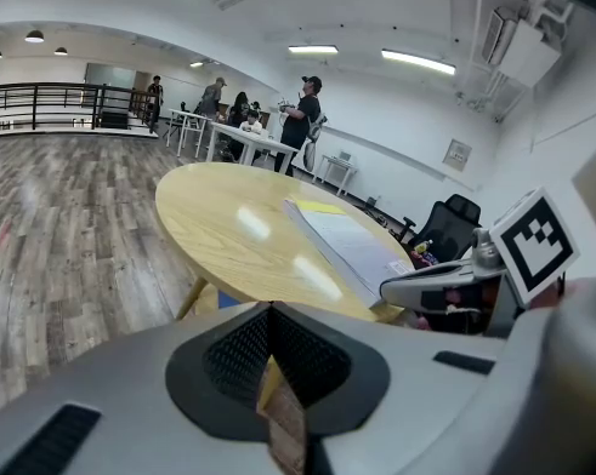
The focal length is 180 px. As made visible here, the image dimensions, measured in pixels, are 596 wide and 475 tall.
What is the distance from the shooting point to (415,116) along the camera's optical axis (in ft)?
10.55

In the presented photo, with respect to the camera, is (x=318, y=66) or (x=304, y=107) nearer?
(x=304, y=107)

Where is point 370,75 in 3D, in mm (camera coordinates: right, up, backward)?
(1910, 3771, -3339)

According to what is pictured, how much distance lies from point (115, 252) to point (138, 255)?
0.474 feet

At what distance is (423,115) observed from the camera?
123.32 inches

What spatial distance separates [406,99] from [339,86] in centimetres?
170.5

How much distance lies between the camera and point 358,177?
4.31m

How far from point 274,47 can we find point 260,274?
6008 millimetres

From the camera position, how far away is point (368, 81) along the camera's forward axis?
3.43 m

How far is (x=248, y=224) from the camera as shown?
268mm

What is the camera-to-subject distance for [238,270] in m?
0.18

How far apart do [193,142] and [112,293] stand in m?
4.25

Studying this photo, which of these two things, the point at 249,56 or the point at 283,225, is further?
the point at 249,56

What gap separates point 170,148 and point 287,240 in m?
3.71

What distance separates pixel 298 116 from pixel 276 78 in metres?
3.88

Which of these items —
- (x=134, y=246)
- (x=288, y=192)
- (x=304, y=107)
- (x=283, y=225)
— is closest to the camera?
(x=283, y=225)

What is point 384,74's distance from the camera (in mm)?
3143

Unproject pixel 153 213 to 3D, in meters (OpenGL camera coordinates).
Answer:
(-1.138, 0.164, -1.174)

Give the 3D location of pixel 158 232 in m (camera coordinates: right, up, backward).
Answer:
(-0.966, 0.016, -1.057)

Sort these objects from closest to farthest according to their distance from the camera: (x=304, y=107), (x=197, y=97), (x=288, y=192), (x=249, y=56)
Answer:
(x=288, y=192)
(x=304, y=107)
(x=249, y=56)
(x=197, y=97)

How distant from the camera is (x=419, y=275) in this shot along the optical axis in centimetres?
18.3

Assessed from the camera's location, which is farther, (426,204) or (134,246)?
(426,204)

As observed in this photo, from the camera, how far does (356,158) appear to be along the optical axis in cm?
421.1
